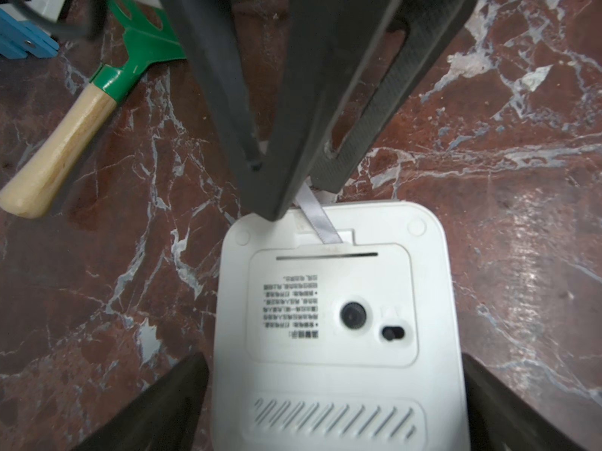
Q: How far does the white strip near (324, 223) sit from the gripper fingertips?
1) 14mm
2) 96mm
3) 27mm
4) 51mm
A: 4
